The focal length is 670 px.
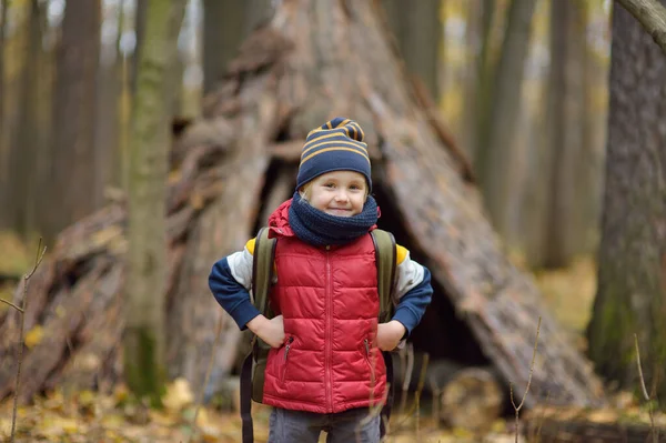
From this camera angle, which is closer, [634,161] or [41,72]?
[634,161]

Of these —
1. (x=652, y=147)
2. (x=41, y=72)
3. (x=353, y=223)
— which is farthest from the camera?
(x=41, y=72)

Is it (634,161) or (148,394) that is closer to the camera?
(148,394)

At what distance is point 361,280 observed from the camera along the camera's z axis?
8.27ft

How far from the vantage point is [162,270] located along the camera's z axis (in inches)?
181

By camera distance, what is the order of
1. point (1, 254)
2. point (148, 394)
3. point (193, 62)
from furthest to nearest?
point (193, 62) → point (1, 254) → point (148, 394)

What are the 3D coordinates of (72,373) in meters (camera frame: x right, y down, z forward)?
(-1.87, 1.09, 4.83)

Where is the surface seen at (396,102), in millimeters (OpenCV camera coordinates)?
(648, -1206, 6824)

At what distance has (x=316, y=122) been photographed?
6074 mm

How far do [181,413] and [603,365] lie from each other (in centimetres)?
343

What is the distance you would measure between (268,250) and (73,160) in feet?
29.7

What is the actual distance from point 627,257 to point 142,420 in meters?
3.91

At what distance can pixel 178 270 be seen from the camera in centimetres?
554

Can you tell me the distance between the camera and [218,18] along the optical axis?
1020 cm

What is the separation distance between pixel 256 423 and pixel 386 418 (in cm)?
244

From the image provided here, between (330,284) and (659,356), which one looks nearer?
(330,284)

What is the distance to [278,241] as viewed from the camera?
8.39 feet

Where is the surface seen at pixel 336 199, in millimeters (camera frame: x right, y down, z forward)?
(14, -83, 2498)

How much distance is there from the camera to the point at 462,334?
22.0 ft

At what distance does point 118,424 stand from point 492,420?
8.95 feet

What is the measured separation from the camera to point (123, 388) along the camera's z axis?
4582 mm

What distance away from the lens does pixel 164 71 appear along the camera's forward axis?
4.43 m

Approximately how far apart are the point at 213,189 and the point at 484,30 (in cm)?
822
